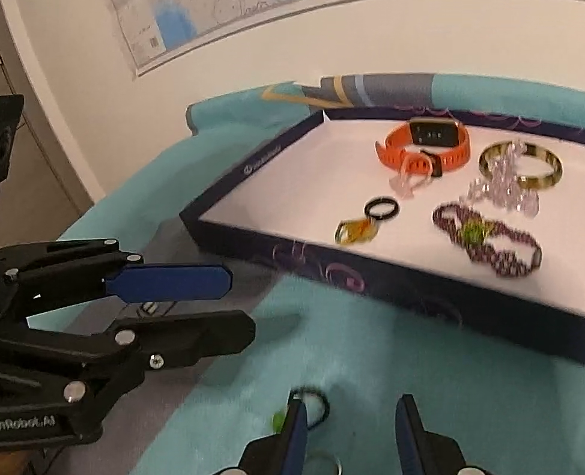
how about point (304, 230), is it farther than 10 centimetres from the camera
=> yes
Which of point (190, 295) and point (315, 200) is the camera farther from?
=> point (315, 200)
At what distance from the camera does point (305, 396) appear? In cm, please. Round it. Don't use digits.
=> fifteen centimetres
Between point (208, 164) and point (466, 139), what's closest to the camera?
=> point (466, 139)
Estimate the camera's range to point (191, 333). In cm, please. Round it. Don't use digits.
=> twelve centimetres
